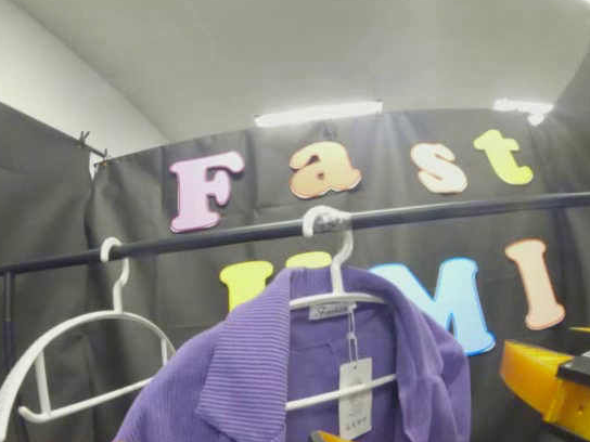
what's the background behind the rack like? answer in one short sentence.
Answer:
it's a dark cloth-like backdrop with big colorful letters on it.
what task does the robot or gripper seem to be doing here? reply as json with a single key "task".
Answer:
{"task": "handling clothes on a hanging rack"}
Can you estimate how far the black rail @ [472, 206] is from the surface at [396, 320]?
Answer:
The estimated distance from the black rail @ [472, 206] to the surface at [396, 320] is 172 millimeters.
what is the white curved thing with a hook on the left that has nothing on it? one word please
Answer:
hanger
